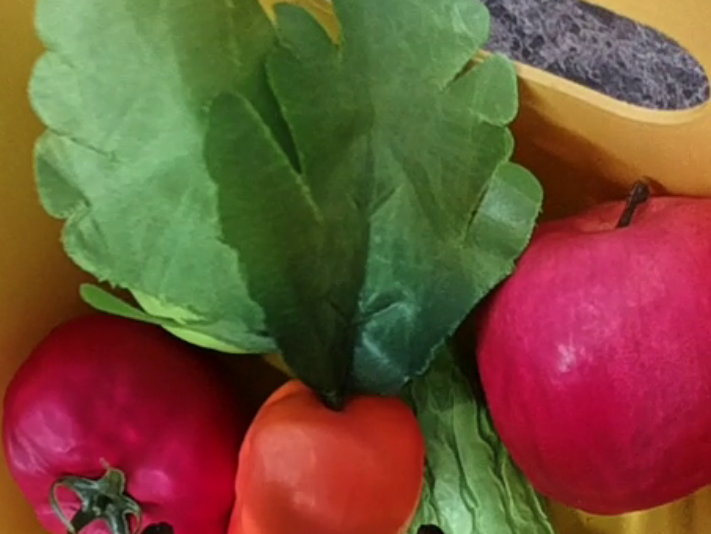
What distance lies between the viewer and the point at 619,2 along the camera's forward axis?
0.068 m

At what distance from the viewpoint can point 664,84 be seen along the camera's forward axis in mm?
148

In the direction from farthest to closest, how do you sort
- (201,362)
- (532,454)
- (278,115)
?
1. (201,362)
2. (532,454)
3. (278,115)

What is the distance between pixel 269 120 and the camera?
3.17 inches

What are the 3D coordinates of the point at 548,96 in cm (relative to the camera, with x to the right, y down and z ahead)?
(4.1, -3.5, 10.4)

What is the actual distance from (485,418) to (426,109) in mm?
77

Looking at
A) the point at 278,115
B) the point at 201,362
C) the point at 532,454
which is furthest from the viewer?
the point at 201,362

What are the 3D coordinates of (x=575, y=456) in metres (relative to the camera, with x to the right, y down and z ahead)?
(0.045, 0.037, 0.099)

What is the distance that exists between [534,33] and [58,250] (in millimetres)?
160

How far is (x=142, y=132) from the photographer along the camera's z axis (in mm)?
73

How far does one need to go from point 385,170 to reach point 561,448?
6.5cm

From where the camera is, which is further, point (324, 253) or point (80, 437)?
point (80, 437)

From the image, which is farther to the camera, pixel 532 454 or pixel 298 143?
pixel 532 454

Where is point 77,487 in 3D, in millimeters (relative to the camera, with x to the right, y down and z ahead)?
(-69, 56, 114)

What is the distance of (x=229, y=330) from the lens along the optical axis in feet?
0.323

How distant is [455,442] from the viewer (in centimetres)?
12.6

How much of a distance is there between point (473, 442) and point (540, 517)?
0.031m

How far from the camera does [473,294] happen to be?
104 mm

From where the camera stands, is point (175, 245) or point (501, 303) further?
point (501, 303)

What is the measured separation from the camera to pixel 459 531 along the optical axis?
12.2cm

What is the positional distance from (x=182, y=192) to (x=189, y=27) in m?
0.025

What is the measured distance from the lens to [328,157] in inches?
3.46

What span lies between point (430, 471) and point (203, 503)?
0.058 meters
